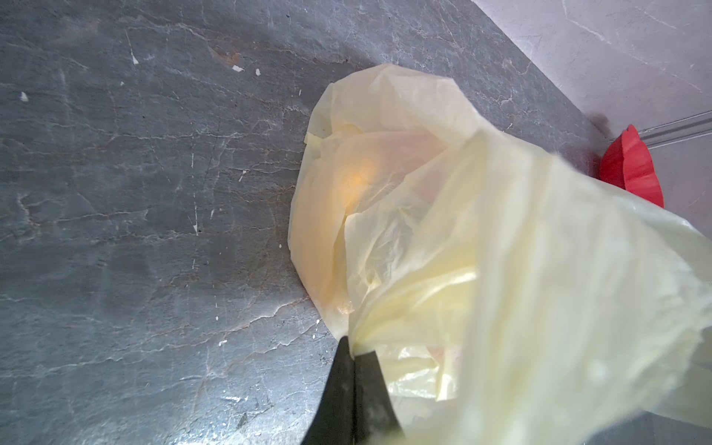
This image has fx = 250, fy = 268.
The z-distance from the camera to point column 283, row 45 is 21 centimeters.
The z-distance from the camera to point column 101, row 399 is 13 centimeters.
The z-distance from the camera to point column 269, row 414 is 16 centimeters.
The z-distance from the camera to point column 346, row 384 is 7 centimeters.
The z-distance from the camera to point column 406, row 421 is 14 centimeters.
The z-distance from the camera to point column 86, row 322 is 13 centimeters.
